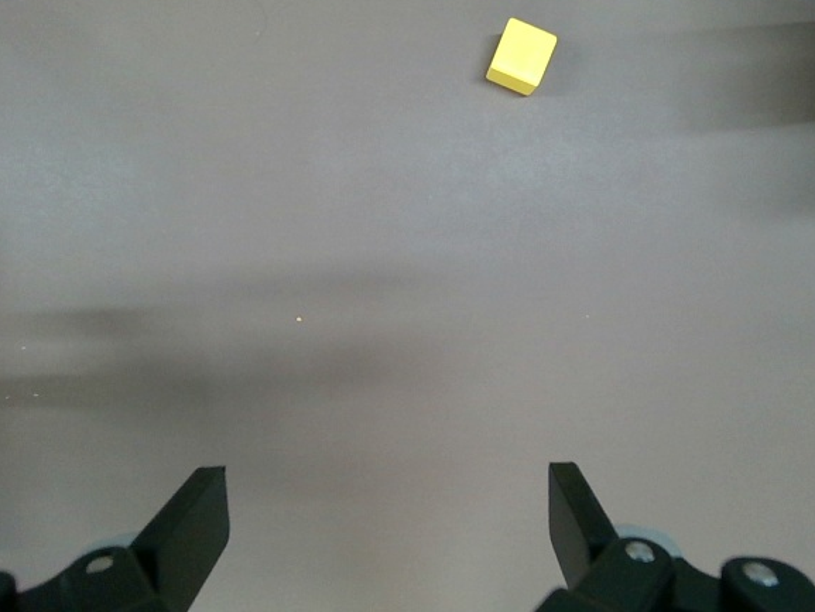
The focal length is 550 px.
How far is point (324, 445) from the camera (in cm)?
61.5
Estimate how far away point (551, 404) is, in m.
0.603
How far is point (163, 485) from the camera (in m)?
0.626
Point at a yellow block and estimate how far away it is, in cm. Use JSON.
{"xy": [526, 47], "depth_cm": 51.6}
